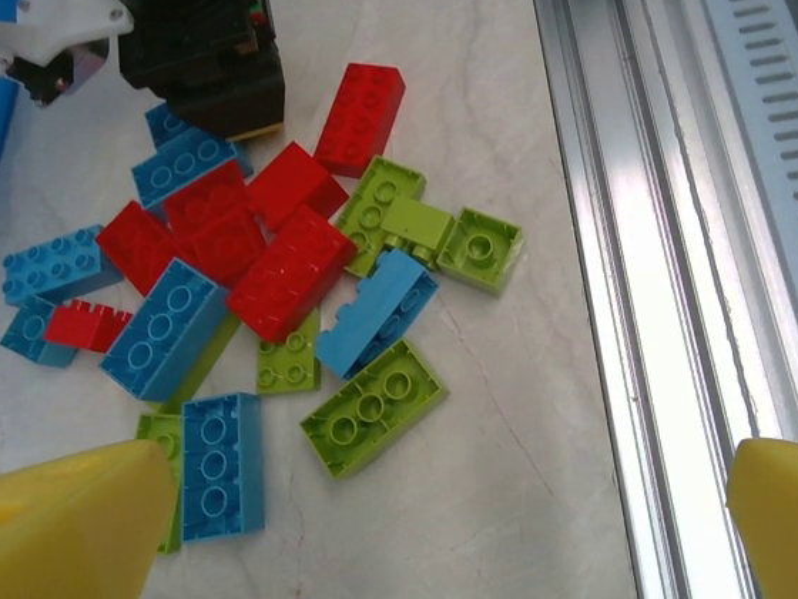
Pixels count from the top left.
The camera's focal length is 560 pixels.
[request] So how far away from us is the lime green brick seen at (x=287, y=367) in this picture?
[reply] Roughly 28.2 centimetres
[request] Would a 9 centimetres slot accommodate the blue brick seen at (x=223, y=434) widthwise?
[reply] Yes
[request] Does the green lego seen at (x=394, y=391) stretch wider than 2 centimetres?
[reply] Yes
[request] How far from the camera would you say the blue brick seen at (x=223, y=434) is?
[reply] Roughly 26.5 centimetres
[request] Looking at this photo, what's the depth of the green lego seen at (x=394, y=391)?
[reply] Roughly 26.3 centimetres
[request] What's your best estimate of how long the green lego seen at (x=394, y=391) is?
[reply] Roughly 6.3 centimetres
